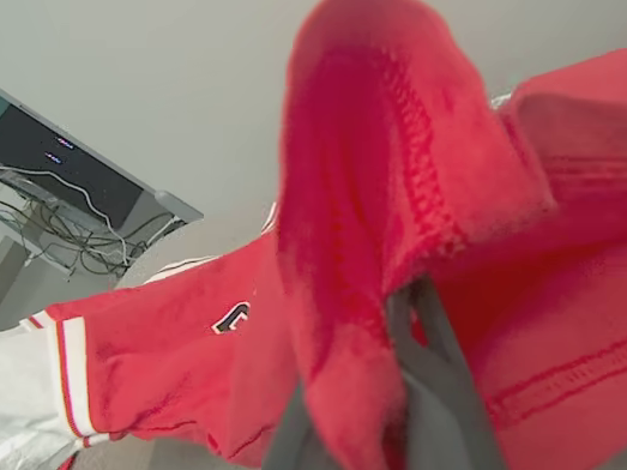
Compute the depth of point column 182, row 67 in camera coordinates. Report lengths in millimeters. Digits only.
798
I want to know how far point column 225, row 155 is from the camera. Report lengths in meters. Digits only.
0.944
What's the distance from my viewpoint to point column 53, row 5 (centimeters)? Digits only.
77.5
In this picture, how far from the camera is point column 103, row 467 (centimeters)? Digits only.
44.3
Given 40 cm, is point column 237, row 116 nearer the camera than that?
No.
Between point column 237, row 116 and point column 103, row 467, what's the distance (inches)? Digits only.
20.7
